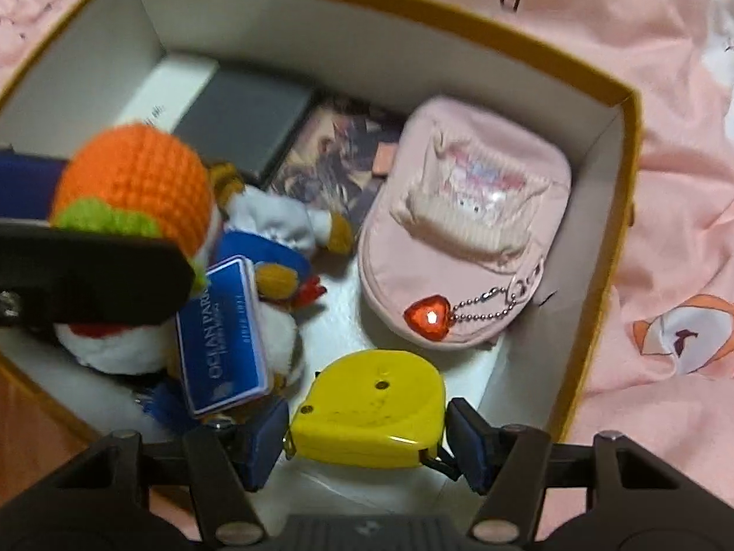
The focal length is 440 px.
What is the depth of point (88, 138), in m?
0.228
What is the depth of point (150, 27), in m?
0.227
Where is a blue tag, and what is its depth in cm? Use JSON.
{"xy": [225, 372], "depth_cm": 15.9}
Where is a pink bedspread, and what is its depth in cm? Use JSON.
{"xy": [718, 364], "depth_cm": 18.2}
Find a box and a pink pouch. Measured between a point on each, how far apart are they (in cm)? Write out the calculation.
Box: pixel (387, 47), depth ≈ 19.2 cm
Pink pouch: pixel (462, 224), depth ≈ 18.9 cm
Offset across the image ≈ 9.9 cm
Depth offset = 19.2 - 18.9 = 0.3 cm
Straight-line distance = √(offset across the image² + depth offset²) = √(9.9² + 0.3²) = 9.9 cm
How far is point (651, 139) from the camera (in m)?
0.225
